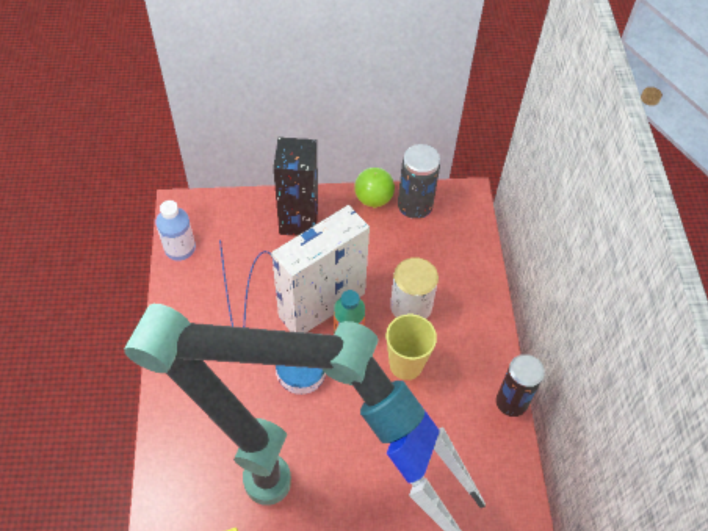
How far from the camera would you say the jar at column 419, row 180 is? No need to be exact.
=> It's roughly 1.5 m from the lens.
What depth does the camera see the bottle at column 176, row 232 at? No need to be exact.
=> It's about 1.5 m away.
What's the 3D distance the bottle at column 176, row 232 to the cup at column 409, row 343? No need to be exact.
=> Approximately 0.5 m.
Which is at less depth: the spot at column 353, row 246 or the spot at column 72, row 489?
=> I'd say the spot at column 353, row 246.
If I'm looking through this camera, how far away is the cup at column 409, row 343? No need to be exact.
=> Somewhere near 1.4 m.
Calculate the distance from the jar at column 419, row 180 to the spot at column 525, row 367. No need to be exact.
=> About 0.4 m apart.
